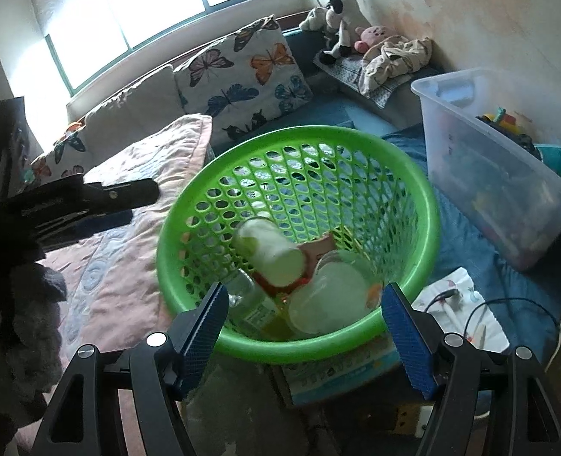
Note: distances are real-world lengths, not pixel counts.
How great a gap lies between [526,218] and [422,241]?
0.32 meters

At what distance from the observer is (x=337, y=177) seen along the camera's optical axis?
33.7 cm

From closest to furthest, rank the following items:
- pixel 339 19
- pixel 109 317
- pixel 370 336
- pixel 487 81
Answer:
pixel 370 336, pixel 109 317, pixel 487 81, pixel 339 19

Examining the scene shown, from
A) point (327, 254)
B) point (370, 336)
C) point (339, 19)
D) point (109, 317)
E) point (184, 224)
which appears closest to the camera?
point (370, 336)

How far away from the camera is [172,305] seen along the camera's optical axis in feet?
0.65

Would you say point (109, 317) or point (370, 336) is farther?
point (109, 317)

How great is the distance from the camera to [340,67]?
99.4 centimetres

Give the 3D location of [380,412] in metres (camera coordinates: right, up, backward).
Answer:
(0.146, -0.287, -0.313)

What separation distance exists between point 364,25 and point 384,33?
15.6 cm

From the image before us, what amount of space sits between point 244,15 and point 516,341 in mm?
2191

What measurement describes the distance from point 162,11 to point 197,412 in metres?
2.35

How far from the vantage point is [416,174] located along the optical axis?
21.7cm

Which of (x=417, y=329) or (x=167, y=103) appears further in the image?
(x=167, y=103)

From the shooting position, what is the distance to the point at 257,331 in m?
0.28

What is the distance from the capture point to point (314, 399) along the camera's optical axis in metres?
0.32

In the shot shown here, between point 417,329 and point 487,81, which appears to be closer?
point 417,329

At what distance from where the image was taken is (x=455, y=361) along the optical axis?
0.189 ft

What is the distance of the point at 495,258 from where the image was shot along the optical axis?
39.0cm

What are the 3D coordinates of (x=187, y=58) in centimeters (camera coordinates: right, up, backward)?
(-59.4, 101.9, -130.9)

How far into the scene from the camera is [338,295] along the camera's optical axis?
295 mm

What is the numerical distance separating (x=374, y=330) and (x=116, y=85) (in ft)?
7.43

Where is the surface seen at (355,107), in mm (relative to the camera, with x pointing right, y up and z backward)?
(305, 497, -982)

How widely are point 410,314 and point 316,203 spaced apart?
1.028ft
